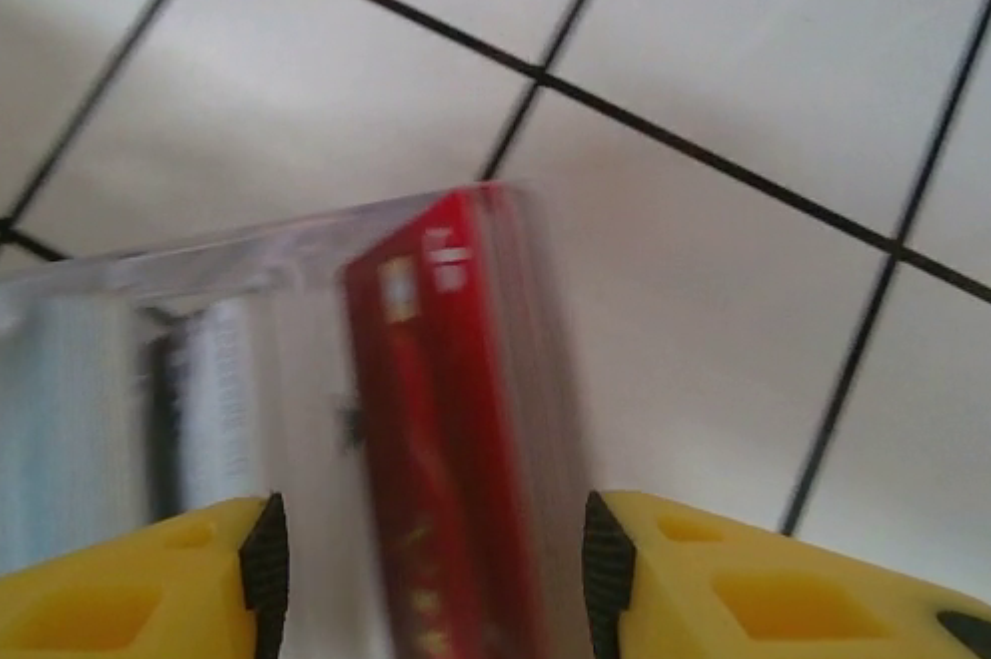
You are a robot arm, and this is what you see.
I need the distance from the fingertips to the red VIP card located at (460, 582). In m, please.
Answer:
approximately 0.027 meters
